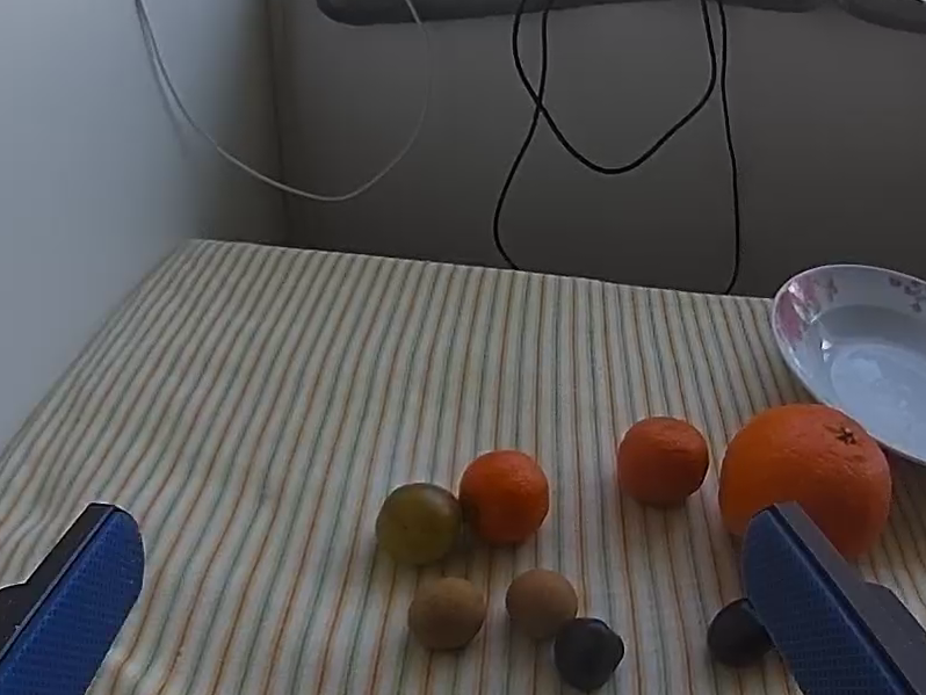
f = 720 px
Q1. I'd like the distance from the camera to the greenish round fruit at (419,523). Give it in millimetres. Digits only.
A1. 263

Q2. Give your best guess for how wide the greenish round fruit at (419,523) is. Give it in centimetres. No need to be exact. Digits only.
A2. 3

